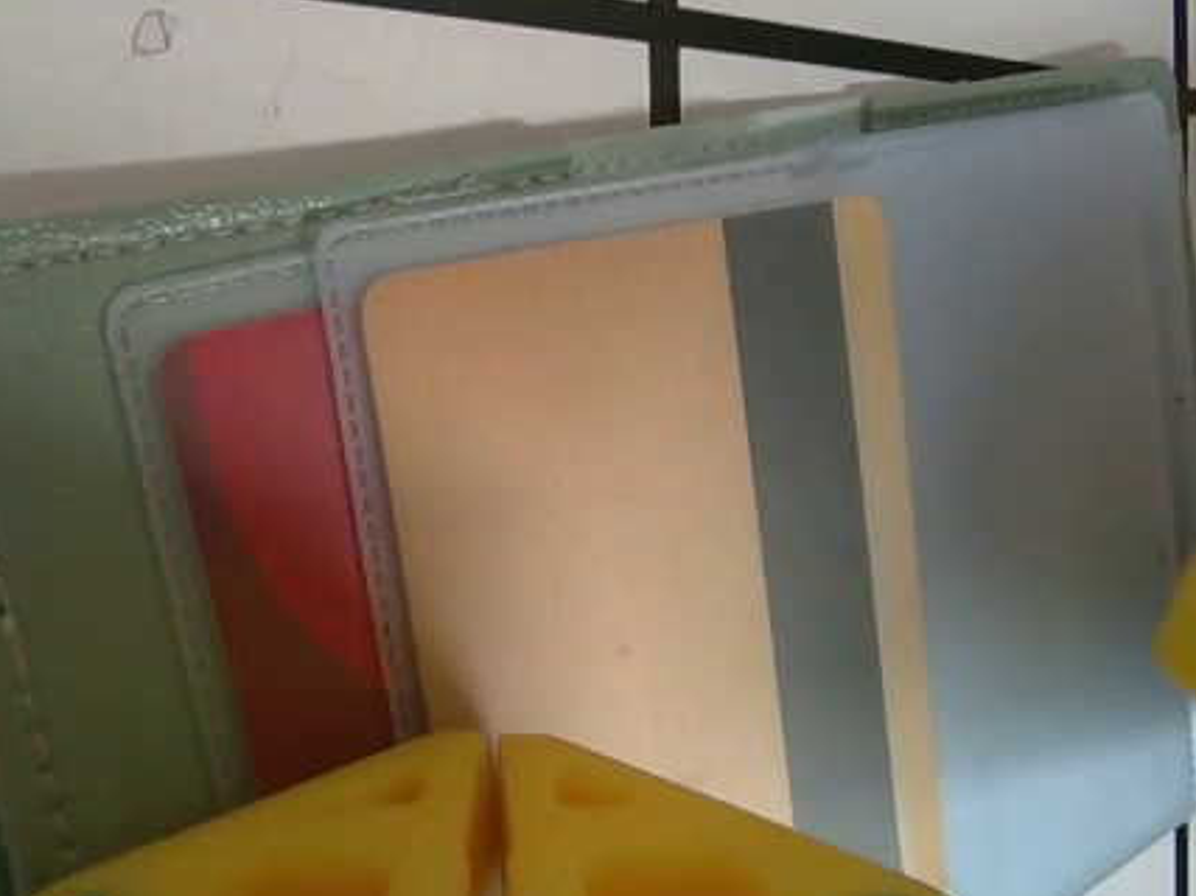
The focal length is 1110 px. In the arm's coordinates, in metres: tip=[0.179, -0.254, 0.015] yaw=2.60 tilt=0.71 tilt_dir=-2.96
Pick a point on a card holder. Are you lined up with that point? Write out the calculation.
Card holder: at (32, 460)
Spot straight below the gripper: (443, 757)
Offset right in the image ≈ -0.036 m
Offset up in the image ≈ 0.029 m
Image right, in the arm's axes = (cos(yaw), sin(yaw)) = (cos(2.60), sin(2.60)) = (-0.857, 0.516)
Image up, in the arm's axes = (-sin(yaw), cos(yaw)) = (-0.516, -0.857)
Move = offset right · image right + offset up · image up = -0.036 · (-0.857, 0.516) + 0.029 · (-0.516, -0.857) = (0.016, -0.043) m
New position = tip + move = (0.179, -0.254) + (0.016, -0.043) = (0.195, -0.297) m
Length of the move = √(0.016² + (-0.043)²) = 0.046 m
Lined up (within 0.02 m)? 0.046 ≥ 0.02, so no
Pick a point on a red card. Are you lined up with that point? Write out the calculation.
Red card: at (270, 516)
Spot straight below the gripper: (443, 757)
Offset right in the image ≈ -0.019 m
Offset up in the image ≈ 0.025 m
Image right, in the arm's axes = (cos(yaw), sin(yaw)) = (cos(2.60), sin(2.60)) = (-0.857, 0.516)
Image up, in the arm's axes = (-sin(yaw), cos(yaw)) = (-0.516, -0.857)
Move = offset right · image right + offset up · image up = -0.019 · (-0.857, 0.516) + 0.025 · (-0.516, -0.857) = (0.003, -0.031) m
New position = tip + move = (0.179, -0.254) + (0.003, -0.031) = (0.182, -0.285) m
Length of the move = √(0.003² + (-0.031)²) = 0.031 m
Lined up (within 0.02 m)? 0.031 ≥ 0.02, so no
